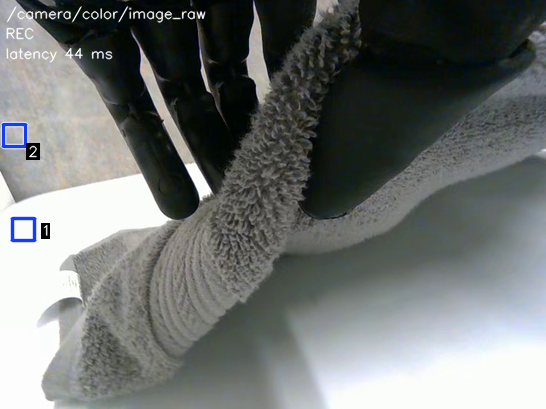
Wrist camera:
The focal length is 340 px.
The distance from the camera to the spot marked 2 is 60.6 cm.
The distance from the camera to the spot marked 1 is 48.4 cm.
